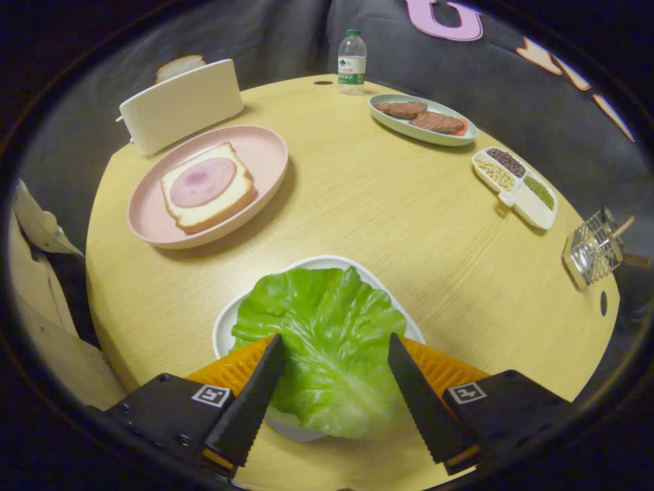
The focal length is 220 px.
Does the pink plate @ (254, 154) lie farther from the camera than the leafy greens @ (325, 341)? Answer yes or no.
Yes.
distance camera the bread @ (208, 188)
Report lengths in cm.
20.2 cm.
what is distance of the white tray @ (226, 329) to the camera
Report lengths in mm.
157 mm.
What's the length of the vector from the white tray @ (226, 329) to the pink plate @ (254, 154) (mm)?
233 mm.
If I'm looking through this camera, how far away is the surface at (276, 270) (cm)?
19.4 cm.
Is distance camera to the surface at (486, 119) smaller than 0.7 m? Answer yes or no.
Yes.
